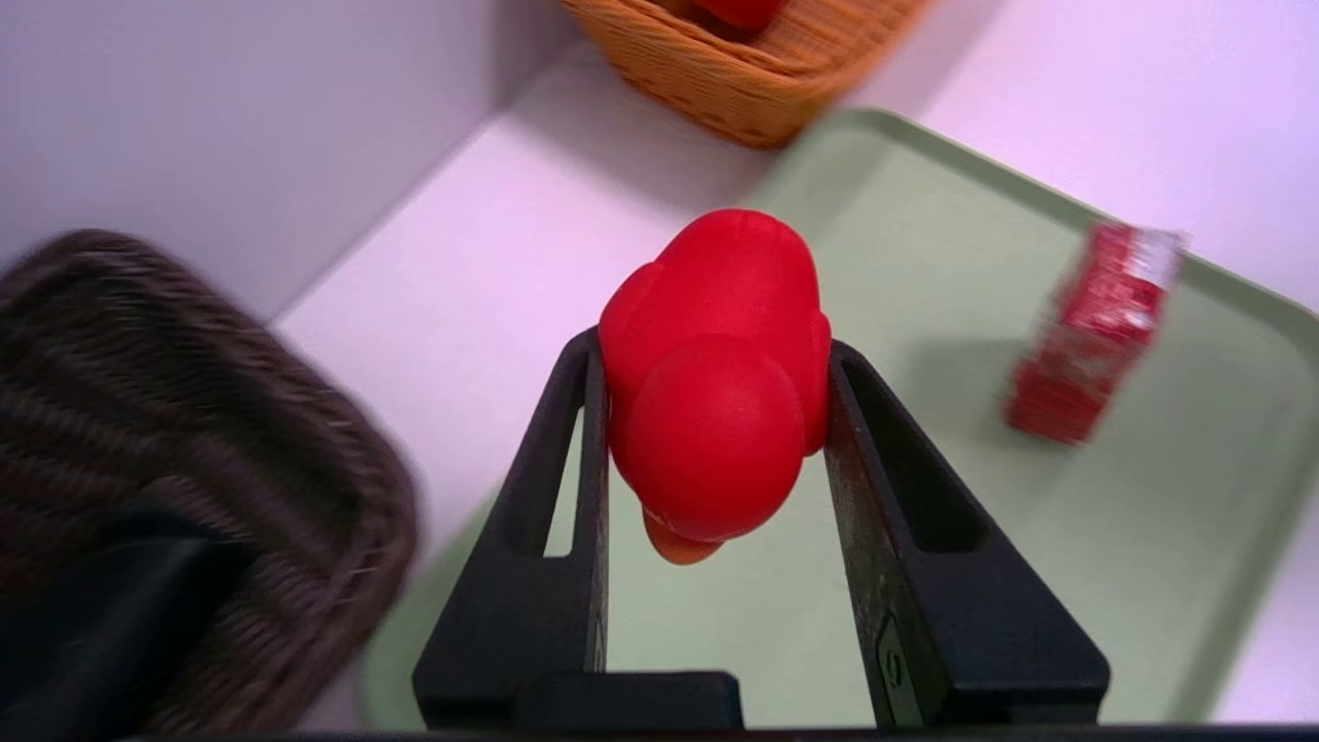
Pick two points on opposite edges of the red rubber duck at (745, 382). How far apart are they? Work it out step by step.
Real span ≈ 3.5 cm
Edges: (611, 395), (826, 375)
Apparent span = √((826 - 611)² + (395 - 375)²) = 216 px
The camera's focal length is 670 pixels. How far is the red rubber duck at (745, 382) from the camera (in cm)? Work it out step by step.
Distance from the camera = focal length · real span / apparent span = 670 · 3.5 / 216 = 10.9 cm
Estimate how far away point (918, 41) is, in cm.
39.1
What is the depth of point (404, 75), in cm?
33.5
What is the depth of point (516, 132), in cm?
39.0
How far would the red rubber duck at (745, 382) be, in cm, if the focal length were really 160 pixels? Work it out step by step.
Distance from the camera = focal length · real span / apparent span = 160 · 3.5 / 216 = 2.6 cm
